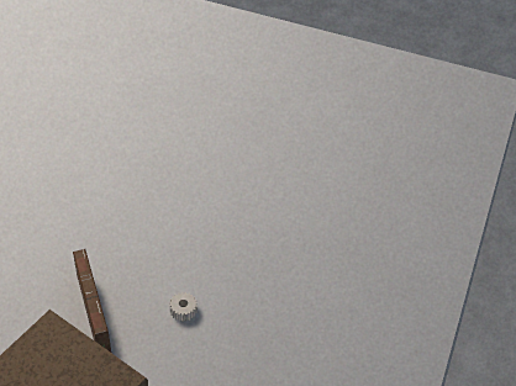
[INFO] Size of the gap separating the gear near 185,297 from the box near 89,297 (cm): 4.9
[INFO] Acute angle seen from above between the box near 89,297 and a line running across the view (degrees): 70
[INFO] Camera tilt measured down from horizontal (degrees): 47
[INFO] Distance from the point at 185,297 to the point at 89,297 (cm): 7.3
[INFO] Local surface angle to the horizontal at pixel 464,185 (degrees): 0
